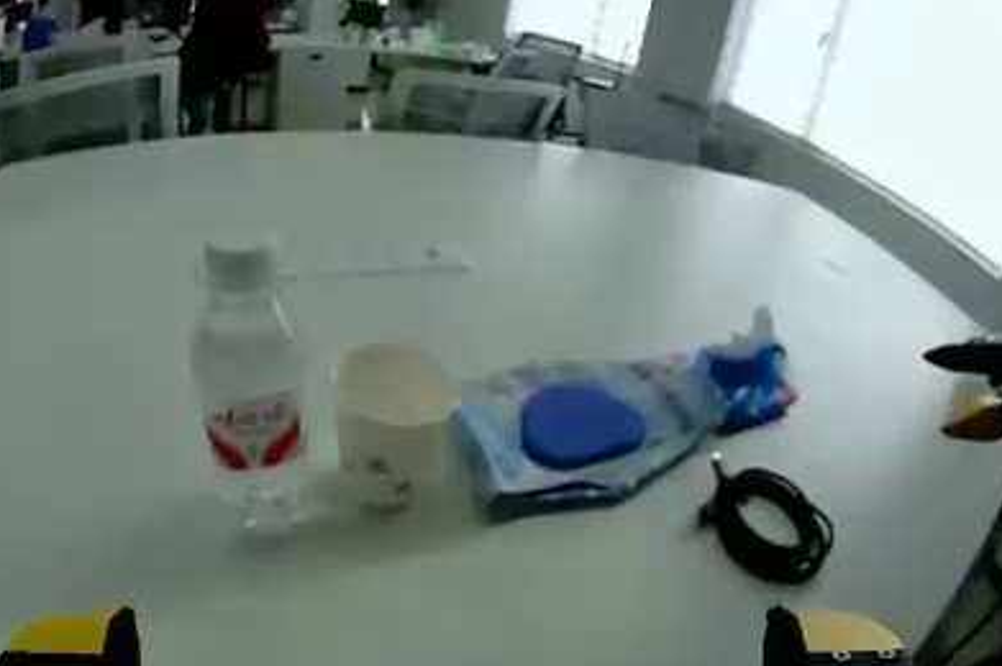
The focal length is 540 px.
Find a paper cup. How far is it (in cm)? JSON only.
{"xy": [395, 398], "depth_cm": 29.6}
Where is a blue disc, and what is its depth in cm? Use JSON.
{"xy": [572, 423], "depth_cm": 38.0}
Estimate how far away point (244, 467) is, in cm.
26.1
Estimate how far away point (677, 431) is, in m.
0.401
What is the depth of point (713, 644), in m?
0.267
